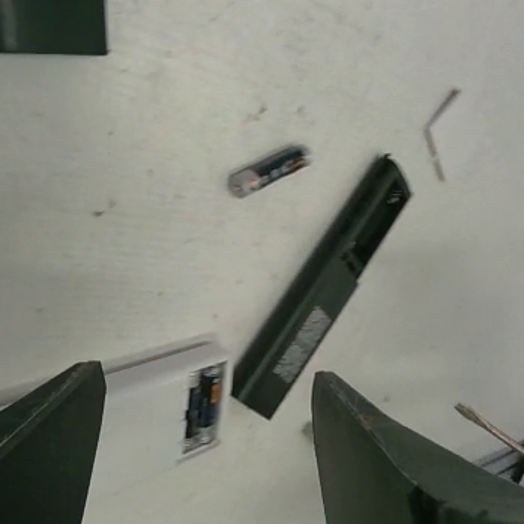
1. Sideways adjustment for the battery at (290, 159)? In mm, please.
right 31 millimeters
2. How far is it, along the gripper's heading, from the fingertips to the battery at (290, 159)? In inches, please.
5.3 inches
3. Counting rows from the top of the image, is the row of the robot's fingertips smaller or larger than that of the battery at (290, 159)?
larger
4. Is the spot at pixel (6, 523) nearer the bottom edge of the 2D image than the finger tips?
yes
